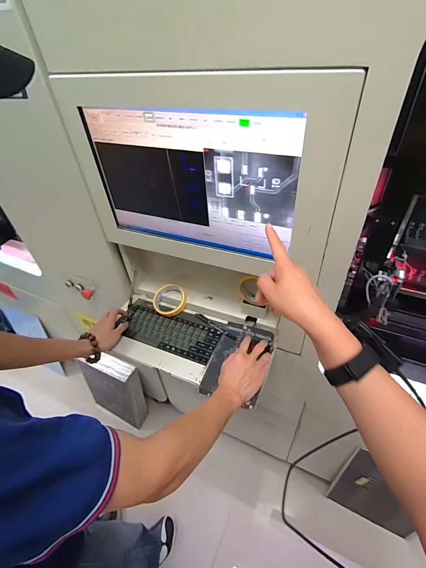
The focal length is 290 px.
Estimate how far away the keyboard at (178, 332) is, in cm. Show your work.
Opposite edges: (126, 312), (216, 344)
Actual span ~ 25.6 cm
Span in pixels = sqrt((216 - 126)**2 + (344 - 312)**2) = 96 px
Distance = focal length * actual span / span in pixels = 290 * 25.6 / 96 = 77.3 cm
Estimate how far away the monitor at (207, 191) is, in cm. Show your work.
Opposite edges: (79, 114), (306, 120)
Actual span ~ 42.4 cm
Span in pixels = sqrt((306 - 79)**2 + (120 - 114)**2) = 227 px
Distance = focal length * actual span / span in pixels = 290 * 42.4 / 227 = 54.2 cm
